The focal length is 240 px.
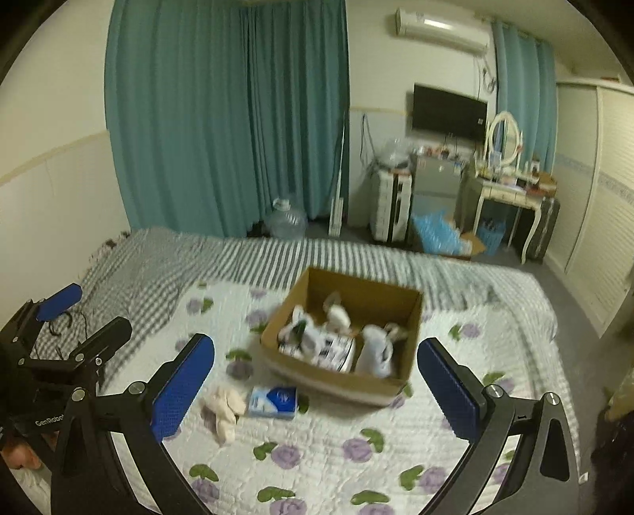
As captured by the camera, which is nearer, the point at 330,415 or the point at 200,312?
the point at 330,415

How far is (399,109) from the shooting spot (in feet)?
5.660

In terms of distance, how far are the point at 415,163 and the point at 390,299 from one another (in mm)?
1609

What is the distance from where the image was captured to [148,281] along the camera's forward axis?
0.532 m

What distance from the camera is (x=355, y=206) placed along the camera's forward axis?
7.503ft

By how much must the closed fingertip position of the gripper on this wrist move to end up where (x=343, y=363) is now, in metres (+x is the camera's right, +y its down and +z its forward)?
(0.042, 0.117, 0.233)

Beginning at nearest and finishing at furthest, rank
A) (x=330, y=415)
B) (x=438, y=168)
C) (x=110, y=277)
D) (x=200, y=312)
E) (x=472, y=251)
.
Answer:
(x=330, y=415), (x=200, y=312), (x=110, y=277), (x=472, y=251), (x=438, y=168)

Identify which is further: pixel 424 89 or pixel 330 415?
pixel 424 89

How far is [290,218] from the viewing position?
1.765 metres

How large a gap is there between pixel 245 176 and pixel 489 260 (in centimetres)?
232.3

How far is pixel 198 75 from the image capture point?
3.571ft

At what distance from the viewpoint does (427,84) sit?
60.08 inches

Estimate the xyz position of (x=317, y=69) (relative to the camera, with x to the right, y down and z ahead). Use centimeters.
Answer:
(1.2, -176.9, 168.0)

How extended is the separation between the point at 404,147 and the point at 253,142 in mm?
1370

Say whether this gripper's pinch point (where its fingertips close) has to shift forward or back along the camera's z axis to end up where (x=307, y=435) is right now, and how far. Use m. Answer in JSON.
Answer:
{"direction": "forward", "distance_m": 0.176}

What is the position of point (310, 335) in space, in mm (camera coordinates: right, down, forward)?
(-9, 107, 370)

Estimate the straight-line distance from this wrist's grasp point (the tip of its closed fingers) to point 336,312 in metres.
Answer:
0.333

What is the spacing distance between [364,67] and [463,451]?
2425mm

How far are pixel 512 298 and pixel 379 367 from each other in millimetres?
388

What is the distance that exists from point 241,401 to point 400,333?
28.9 centimetres

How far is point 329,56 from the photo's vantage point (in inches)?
61.98

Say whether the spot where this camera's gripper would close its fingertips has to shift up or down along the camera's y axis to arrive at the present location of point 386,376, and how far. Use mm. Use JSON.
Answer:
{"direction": "down", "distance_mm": 128}

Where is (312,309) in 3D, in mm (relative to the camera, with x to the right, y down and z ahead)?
(-7, 90, 506)

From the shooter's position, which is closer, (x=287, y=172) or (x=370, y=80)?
(x=370, y=80)

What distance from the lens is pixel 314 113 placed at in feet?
6.309

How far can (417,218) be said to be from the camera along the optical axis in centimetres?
170.6

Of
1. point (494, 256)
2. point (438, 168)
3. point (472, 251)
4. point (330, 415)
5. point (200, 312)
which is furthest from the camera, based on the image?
point (494, 256)
